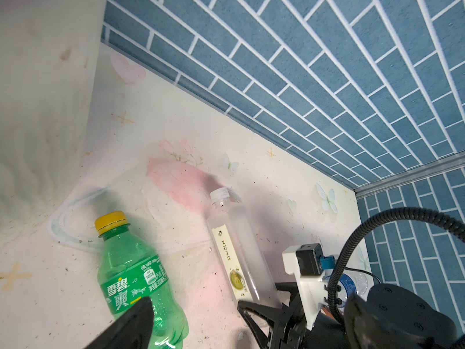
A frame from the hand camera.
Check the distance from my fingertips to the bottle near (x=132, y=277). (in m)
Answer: 0.160
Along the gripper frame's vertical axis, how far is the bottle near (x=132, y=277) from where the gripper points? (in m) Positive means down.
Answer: 0.074
